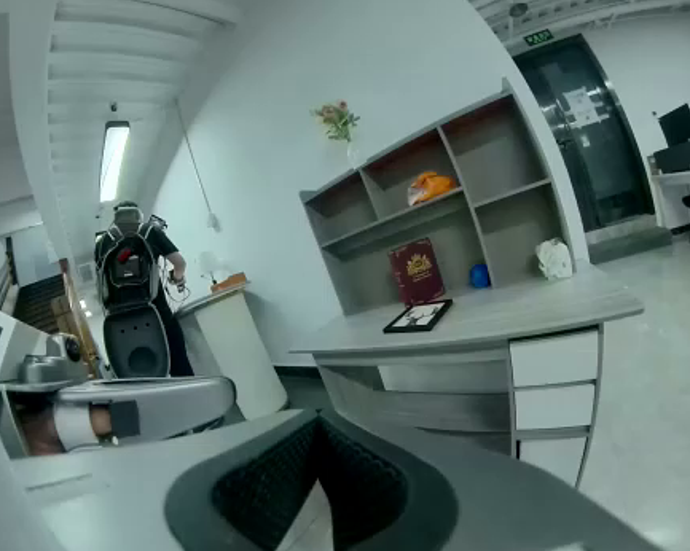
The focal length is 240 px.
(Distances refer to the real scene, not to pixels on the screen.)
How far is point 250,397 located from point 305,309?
590mm

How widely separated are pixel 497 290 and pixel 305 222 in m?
0.927

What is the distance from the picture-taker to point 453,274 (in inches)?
35.56

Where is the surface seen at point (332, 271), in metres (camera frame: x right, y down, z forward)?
(-0.056, -0.019, 1.073)

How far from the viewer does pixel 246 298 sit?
1.703 m

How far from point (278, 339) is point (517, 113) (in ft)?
5.653

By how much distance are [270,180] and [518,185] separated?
3.883 feet

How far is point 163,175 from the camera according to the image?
2051 mm

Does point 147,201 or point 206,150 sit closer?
point 206,150

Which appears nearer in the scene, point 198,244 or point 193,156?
point 193,156

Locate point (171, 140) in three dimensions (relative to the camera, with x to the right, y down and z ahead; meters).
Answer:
(-1.613, -1.324, 1.818)

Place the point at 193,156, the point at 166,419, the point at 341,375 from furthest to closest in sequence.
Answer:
the point at 193,156 → the point at 341,375 → the point at 166,419

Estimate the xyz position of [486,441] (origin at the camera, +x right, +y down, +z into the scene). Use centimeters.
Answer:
(48.7, 54.2, 64.3)

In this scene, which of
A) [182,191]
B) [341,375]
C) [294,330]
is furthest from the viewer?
[182,191]

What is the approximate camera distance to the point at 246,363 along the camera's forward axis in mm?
1188

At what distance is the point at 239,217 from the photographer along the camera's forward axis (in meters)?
1.514

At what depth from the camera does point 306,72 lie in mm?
984

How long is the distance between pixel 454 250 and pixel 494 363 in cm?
45.6

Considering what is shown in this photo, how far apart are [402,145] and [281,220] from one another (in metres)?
0.792

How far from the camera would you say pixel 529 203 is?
2.279ft

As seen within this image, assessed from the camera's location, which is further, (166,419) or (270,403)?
(270,403)

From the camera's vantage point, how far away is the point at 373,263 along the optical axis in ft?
3.546

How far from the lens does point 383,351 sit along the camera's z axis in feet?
2.097
